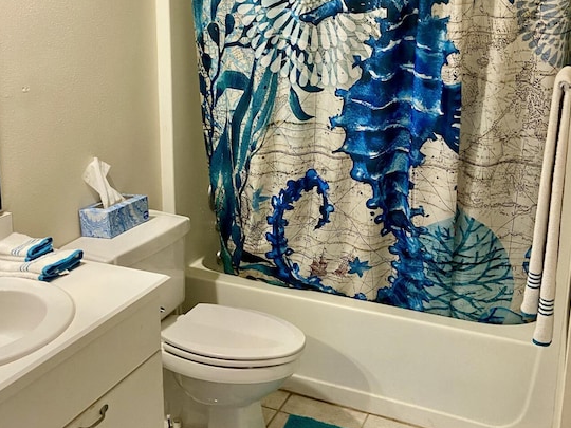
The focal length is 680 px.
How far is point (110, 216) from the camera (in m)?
2.182
